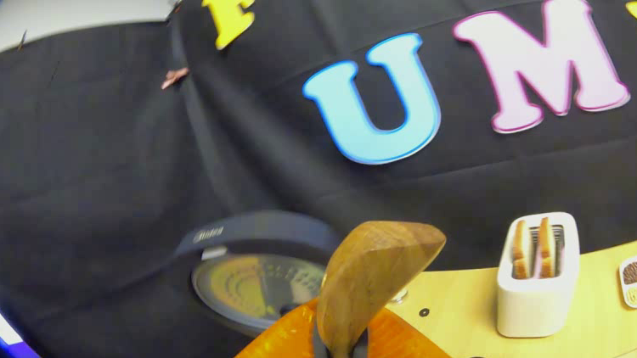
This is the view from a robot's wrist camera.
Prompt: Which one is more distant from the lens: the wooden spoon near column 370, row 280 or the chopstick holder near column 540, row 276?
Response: chopstick holder

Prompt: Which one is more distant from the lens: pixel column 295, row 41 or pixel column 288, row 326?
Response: pixel column 295, row 41

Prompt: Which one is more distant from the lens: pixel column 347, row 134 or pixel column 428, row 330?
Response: pixel column 347, row 134

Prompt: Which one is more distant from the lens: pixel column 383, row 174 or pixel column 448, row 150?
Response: pixel column 383, row 174

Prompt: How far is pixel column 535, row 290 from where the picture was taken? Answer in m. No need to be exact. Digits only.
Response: 0.26

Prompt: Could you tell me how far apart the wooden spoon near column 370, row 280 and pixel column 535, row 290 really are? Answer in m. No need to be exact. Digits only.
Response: 0.35

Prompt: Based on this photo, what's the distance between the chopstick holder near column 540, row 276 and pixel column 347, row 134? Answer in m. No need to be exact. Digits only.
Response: 0.57

